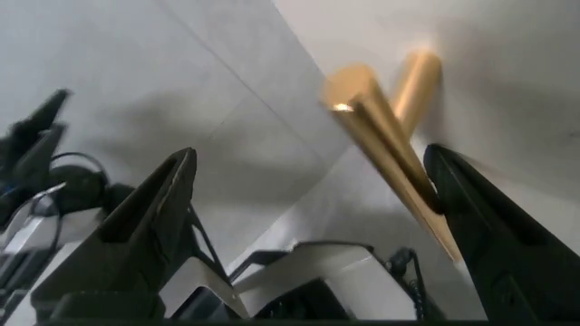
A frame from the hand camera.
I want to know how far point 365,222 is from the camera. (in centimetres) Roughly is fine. 81 centimetres
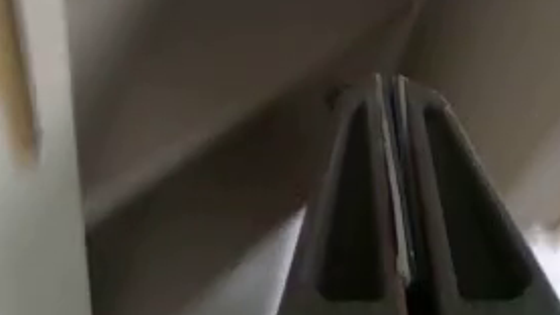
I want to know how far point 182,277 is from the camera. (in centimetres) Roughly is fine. 66 centimetres
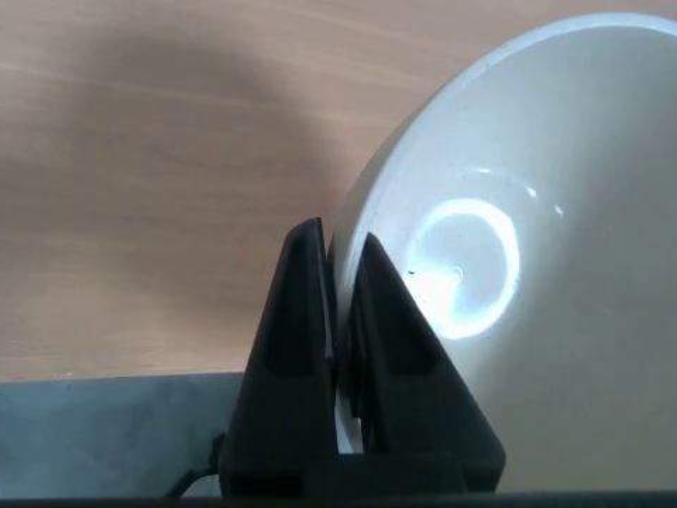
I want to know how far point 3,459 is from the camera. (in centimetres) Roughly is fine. 74 centimetres
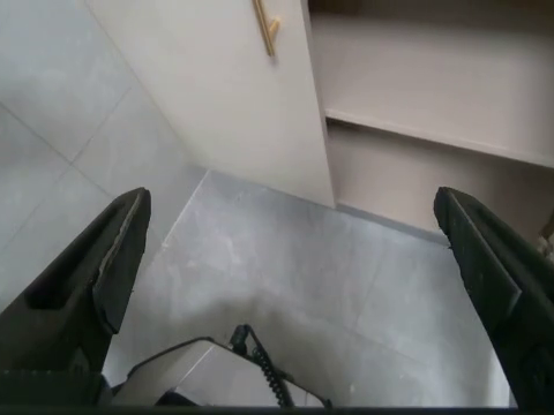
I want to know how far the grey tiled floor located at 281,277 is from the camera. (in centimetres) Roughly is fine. 95 centimetres
